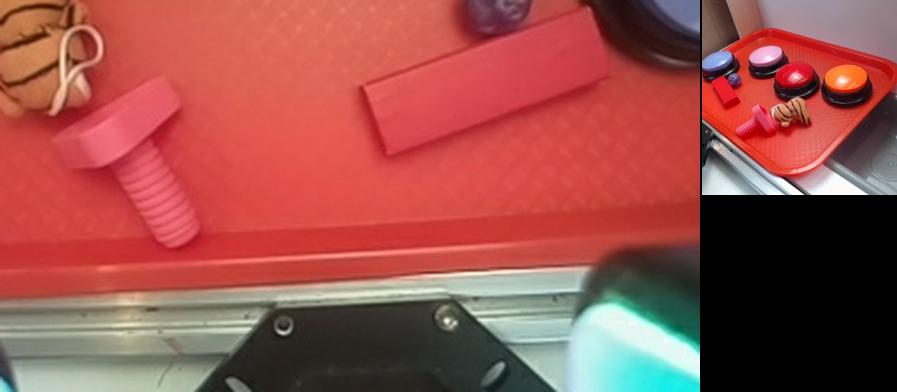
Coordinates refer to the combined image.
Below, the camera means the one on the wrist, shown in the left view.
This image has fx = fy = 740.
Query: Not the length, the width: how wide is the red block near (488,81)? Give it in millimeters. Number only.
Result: 28
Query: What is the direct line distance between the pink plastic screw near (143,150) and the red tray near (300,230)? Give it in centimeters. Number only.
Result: 6.7
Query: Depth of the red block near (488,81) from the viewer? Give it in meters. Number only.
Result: 0.273
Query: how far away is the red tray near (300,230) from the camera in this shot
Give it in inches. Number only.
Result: 11.1
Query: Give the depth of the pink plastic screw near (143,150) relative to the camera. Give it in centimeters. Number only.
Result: 26.4
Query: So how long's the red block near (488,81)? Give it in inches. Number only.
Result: 3.6
